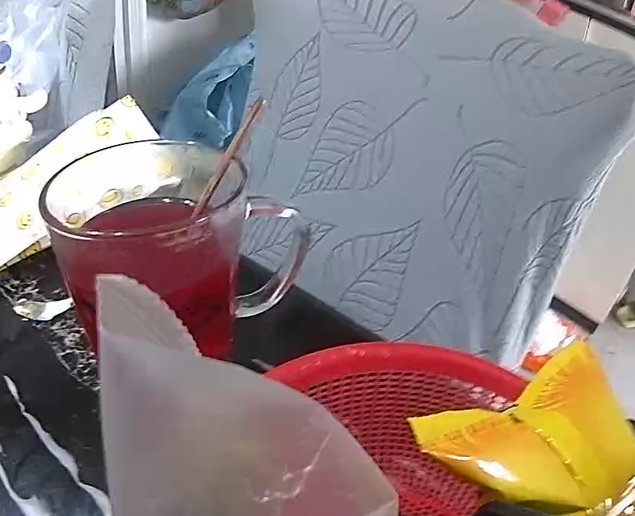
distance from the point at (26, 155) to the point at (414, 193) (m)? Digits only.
0.378

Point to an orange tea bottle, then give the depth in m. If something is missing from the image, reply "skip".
skip

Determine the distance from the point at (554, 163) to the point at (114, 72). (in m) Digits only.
1.788

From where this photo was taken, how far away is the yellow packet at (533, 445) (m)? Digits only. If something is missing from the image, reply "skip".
0.114

